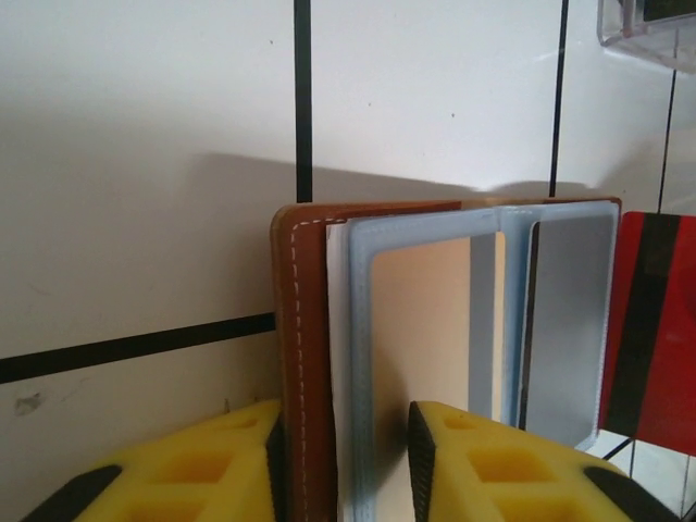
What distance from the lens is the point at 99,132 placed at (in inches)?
2.71

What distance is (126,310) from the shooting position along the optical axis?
75 mm

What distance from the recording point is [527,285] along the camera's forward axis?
0.391 feet

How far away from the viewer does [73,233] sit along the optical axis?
69mm

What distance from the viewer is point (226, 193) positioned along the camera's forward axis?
83 mm

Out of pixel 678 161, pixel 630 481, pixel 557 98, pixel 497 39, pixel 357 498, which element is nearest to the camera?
pixel 630 481

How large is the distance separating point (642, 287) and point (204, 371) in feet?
0.52

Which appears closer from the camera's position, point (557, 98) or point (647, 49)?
point (557, 98)

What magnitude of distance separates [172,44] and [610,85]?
0.16m

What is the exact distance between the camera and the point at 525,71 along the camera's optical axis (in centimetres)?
13.2

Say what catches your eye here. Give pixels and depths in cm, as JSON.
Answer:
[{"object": "red card", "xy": [653, 326], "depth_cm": 16.0}]

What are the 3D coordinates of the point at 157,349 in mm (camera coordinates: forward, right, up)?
(79, -35, -16)

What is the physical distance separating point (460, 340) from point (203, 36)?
8.3 cm

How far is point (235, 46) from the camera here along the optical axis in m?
0.08

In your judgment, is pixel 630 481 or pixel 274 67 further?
pixel 274 67

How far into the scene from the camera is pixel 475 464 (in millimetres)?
69

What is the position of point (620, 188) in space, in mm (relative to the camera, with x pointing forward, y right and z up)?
(180, 116, 32)

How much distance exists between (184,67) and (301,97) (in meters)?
0.02
